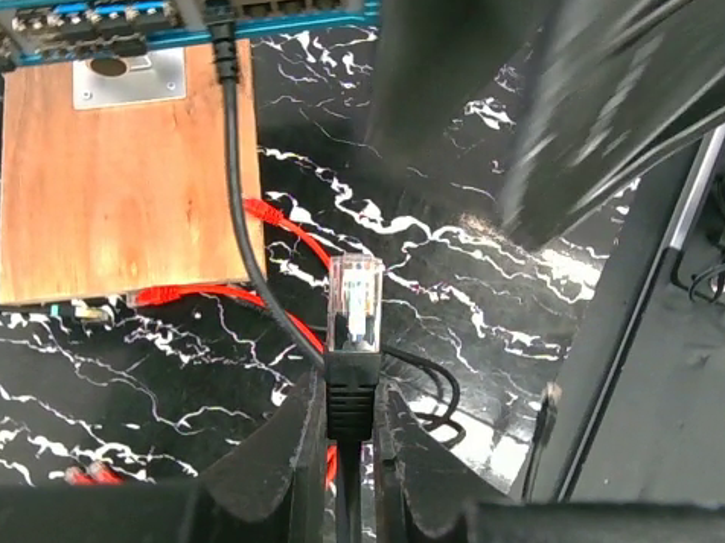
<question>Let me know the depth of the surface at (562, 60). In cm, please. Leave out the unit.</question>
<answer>9.7</answer>
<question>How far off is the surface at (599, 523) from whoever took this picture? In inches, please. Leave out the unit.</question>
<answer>1.3</answer>
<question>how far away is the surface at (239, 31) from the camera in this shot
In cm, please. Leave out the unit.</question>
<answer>25.7</answer>
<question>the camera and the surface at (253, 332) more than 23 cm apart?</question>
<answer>Yes</answer>
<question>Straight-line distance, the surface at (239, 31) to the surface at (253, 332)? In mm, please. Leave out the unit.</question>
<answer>280</answer>
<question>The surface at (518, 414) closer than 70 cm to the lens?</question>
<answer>Yes</answer>
